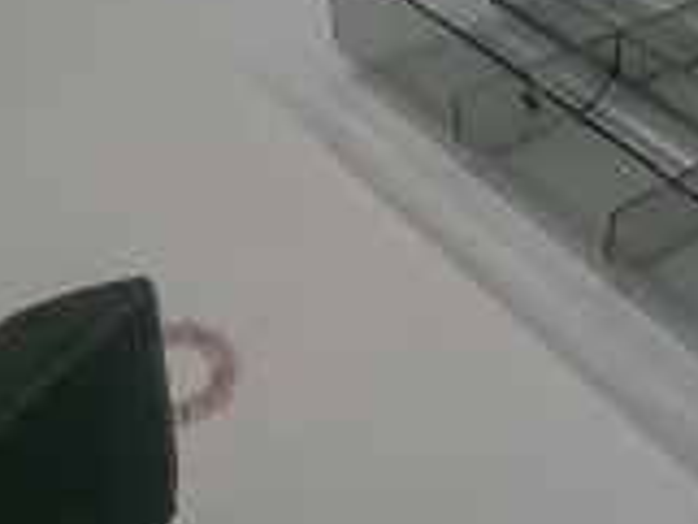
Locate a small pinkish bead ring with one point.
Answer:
(197, 365)

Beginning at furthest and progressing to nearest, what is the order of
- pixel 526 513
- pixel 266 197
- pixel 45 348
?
pixel 266 197, pixel 526 513, pixel 45 348

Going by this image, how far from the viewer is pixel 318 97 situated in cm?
29.2

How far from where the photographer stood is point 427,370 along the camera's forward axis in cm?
21.0

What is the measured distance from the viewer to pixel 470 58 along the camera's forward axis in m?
0.230

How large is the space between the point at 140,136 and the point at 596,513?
0.168m

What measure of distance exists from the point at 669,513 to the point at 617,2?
0.680ft

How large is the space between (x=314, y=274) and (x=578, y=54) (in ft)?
0.331

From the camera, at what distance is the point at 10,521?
2.74 inches

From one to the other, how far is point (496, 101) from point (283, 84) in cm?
8.9

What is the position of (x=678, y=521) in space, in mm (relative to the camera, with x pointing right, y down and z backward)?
(65, 51, -178)

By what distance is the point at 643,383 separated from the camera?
0.668 feet

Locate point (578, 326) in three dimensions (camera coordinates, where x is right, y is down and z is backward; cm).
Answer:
(5.4, 1.5, -21.7)

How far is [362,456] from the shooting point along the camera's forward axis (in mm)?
194

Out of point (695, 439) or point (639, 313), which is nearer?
point (695, 439)

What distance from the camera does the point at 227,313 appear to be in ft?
0.743

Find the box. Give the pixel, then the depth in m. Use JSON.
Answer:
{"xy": [695, 119], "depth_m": 0.265}

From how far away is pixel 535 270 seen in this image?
232 millimetres

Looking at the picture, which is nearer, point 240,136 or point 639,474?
point 639,474
